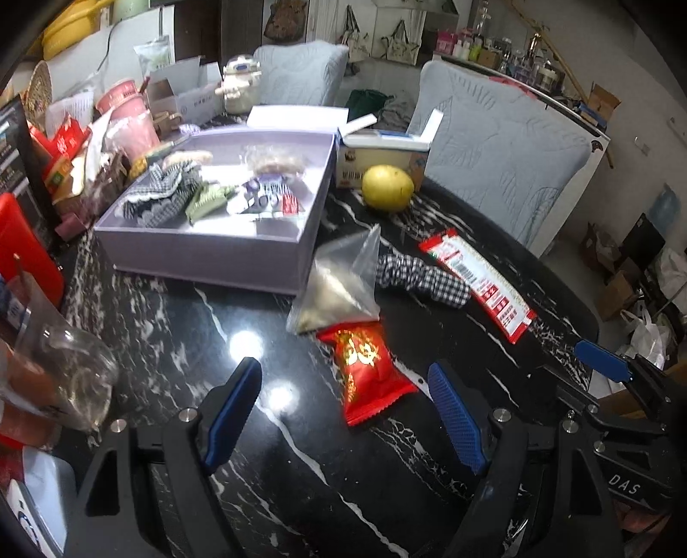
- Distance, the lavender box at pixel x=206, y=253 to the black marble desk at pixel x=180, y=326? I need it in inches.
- about 2.5 in
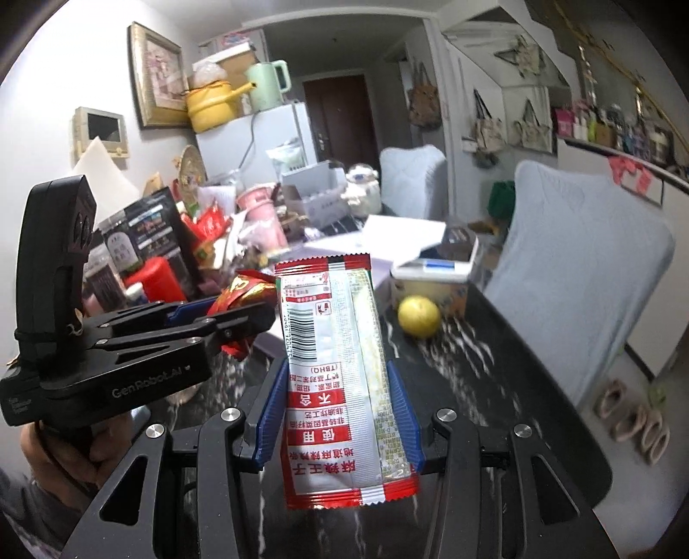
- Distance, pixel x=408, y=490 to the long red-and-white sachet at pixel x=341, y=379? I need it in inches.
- about 2.4 in
